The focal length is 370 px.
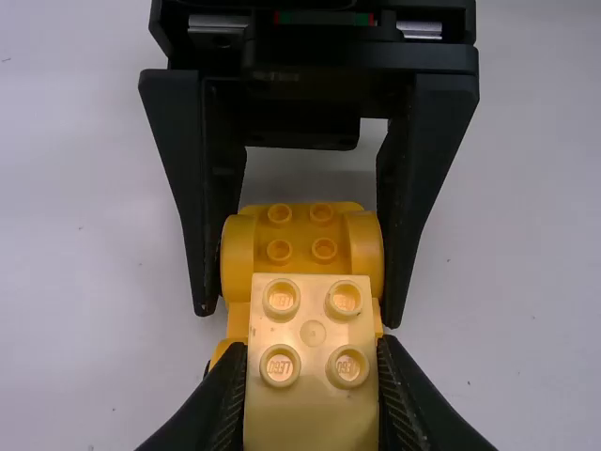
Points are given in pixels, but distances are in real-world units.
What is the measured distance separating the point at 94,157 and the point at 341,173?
4.99 inches

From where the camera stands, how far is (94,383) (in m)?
0.128

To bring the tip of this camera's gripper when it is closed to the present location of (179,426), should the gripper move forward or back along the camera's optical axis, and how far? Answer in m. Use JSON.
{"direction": "back", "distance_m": 0.038}

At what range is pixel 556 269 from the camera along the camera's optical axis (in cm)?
15.5

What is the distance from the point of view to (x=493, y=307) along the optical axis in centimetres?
14.5

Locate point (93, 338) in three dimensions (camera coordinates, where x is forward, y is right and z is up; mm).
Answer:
(137, -81, -41)

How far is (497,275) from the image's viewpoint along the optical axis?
15.3cm

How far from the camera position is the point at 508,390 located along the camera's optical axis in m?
0.128

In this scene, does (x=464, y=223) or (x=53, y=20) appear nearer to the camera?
(x=464, y=223)

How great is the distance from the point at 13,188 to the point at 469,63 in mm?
203

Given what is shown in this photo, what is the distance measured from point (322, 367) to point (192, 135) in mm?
75

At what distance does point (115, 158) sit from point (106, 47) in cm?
10.7

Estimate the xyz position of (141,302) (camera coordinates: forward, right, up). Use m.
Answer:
(0.145, -0.066, -0.029)

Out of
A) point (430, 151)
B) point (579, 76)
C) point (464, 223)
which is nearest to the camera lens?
point (430, 151)

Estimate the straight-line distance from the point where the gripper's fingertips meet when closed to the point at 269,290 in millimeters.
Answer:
21

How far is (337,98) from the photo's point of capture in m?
0.118

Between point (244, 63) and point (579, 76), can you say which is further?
point (579, 76)

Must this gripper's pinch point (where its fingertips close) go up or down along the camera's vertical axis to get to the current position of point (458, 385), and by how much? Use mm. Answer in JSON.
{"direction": "down", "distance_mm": 21}

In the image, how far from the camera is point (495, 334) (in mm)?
139

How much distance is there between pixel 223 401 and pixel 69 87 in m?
0.229

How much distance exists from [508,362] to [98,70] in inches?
10.62

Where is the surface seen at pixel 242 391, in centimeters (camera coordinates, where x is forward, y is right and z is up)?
(8.6, -1.5, -3.8)

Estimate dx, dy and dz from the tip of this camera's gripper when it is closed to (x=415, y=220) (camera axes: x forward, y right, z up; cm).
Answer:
(1.9, 3.3, 3.7)

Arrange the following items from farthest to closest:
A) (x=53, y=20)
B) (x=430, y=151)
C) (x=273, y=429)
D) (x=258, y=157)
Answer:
1. (x=53, y=20)
2. (x=258, y=157)
3. (x=430, y=151)
4. (x=273, y=429)

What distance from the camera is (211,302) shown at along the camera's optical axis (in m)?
0.130

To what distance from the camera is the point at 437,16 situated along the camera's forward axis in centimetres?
11.0
